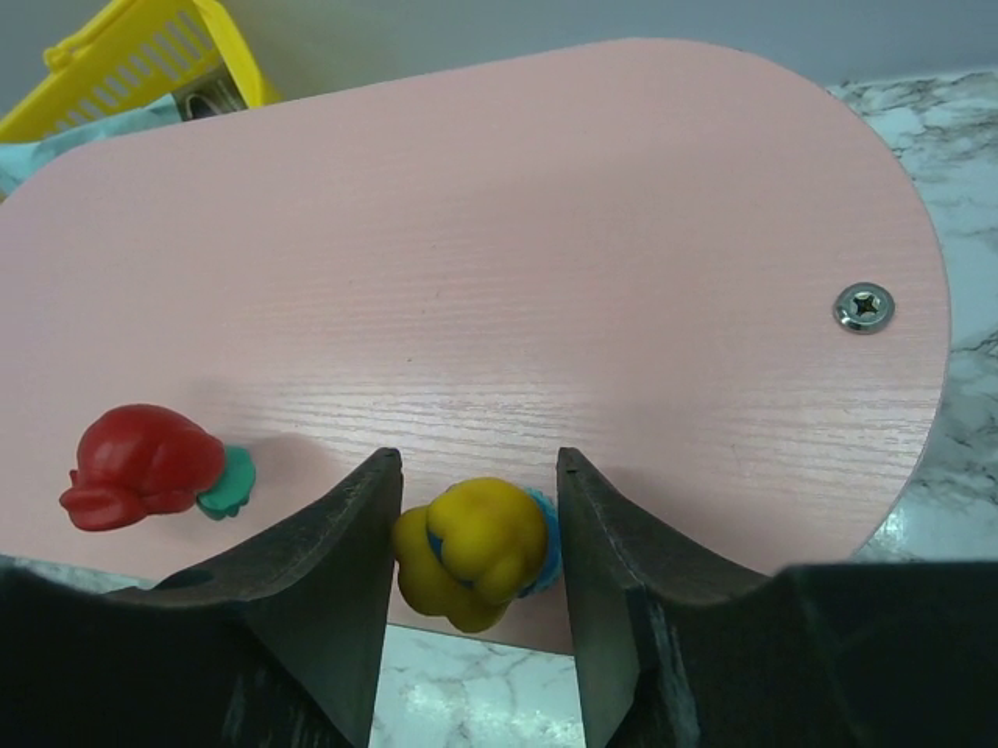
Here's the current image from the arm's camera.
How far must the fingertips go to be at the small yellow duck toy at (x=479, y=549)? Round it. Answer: about 4 centimeters
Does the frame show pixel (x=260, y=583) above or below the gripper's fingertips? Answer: below
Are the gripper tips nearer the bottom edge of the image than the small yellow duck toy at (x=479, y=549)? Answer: no
